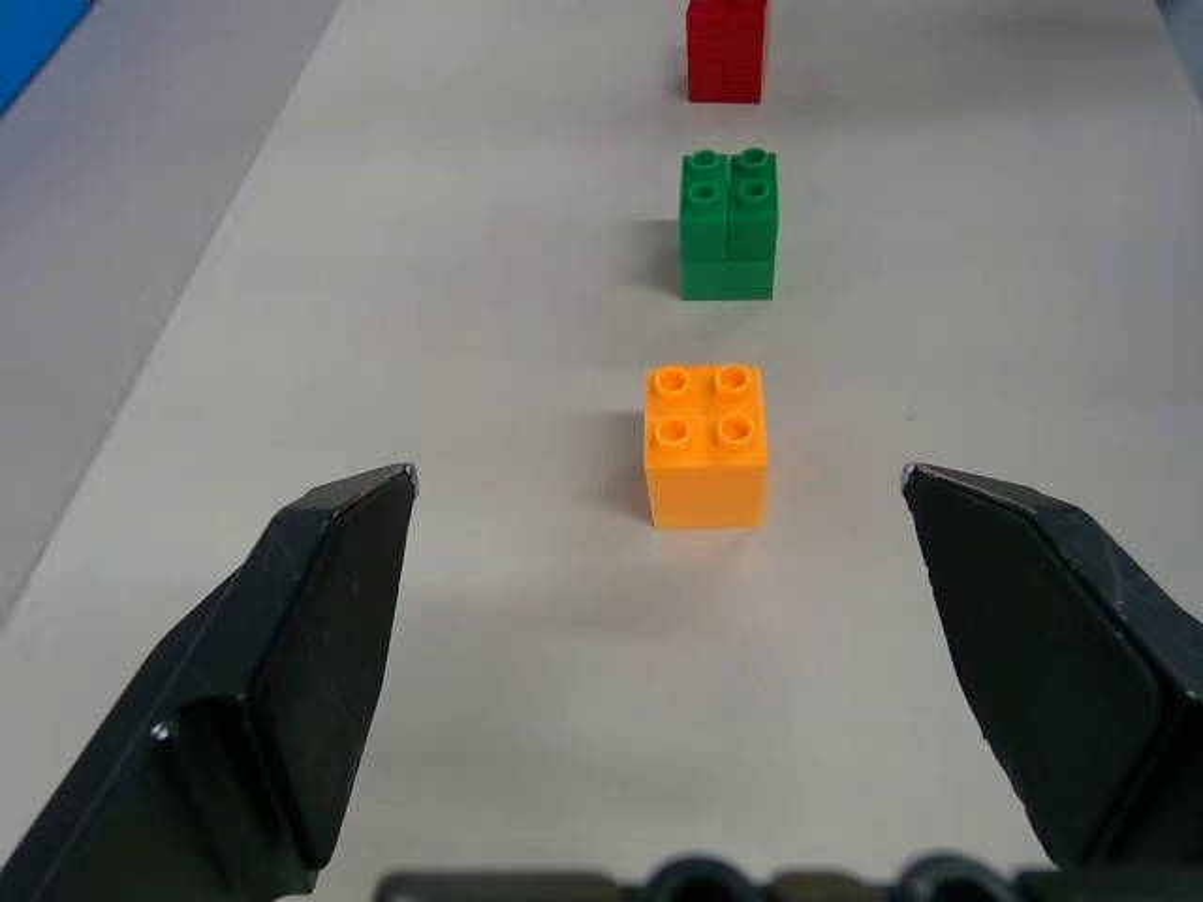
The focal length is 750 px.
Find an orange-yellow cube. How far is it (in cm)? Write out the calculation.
Pixel: (703, 414)
Edge pixels: (706, 367), (706, 528)
Apparent size = 528 - 367 = 161 px
Real size: about 4.5 cm
Depth = focal length * real size / apparent size = 750 * 4.5 / 161 = 21.0 cm
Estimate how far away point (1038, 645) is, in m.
0.074
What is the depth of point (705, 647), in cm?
19.3
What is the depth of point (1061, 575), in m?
0.071
